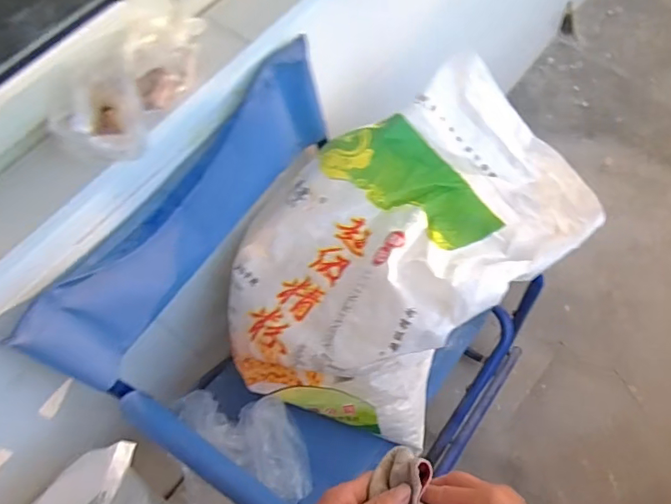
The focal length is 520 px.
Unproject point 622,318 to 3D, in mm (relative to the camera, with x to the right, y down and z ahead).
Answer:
(786, 178, 1307)

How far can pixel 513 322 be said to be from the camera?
3.051 ft

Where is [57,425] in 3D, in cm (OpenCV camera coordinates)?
(-40.0, 26.1, 84.8)

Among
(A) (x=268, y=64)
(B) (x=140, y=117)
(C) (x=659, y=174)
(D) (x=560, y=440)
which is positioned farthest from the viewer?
(C) (x=659, y=174)

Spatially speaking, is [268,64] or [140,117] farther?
[268,64]

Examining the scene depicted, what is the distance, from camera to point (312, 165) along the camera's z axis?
2.737 feet

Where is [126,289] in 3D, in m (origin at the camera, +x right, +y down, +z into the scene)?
(-0.255, 0.053, 0.727)

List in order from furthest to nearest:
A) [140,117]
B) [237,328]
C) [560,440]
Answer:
[560,440] → [237,328] → [140,117]

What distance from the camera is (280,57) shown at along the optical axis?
2.464ft

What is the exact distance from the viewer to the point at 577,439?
46.45 inches

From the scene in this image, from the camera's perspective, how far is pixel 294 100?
81.1 cm

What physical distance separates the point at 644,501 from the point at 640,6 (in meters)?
1.729

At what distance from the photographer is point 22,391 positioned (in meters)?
0.769

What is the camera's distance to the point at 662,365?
3.995ft

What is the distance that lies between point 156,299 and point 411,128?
426mm

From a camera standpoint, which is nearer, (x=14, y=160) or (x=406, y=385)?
(x=14, y=160)

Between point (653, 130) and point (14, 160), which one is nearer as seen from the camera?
point (14, 160)

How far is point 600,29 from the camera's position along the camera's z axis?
6.022ft

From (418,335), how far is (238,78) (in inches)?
15.85

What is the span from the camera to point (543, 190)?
0.762 m

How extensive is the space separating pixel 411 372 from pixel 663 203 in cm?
111.7

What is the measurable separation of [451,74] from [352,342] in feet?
1.335

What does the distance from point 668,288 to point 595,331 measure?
9.99 inches
